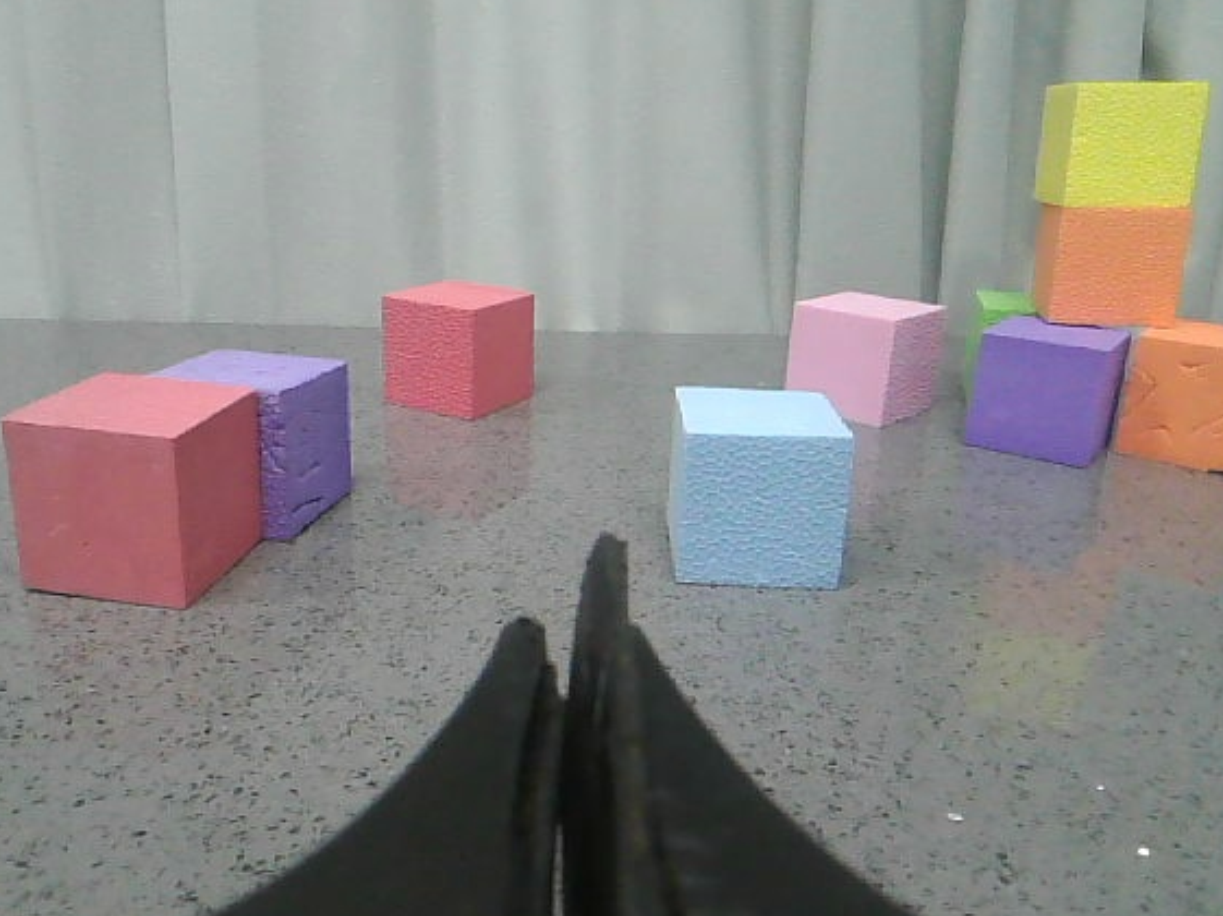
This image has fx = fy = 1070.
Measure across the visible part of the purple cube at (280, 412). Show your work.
Physical size ≈ 7.6 cm
Endpoints: (238, 349), (338, 500)
Size in pixels = √((338 - 238)² + (500 - 349)²) = 181 px
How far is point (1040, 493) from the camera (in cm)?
49.6
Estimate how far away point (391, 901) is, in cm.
6.1
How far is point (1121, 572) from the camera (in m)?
0.417
